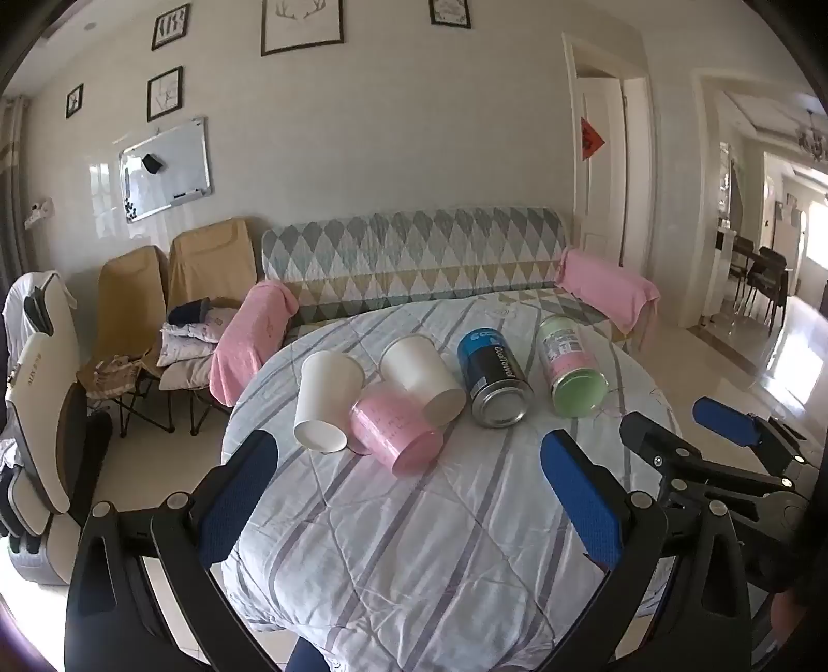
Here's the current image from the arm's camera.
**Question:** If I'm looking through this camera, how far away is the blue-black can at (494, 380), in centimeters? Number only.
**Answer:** 29

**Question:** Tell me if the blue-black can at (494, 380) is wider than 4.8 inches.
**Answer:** no

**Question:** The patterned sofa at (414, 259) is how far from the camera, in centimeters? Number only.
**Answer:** 142

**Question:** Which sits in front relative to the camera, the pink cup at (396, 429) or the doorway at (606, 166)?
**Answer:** pink cup

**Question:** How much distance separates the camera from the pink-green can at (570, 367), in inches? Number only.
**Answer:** 11

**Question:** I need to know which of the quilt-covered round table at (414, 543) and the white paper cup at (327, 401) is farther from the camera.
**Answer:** white paper cup

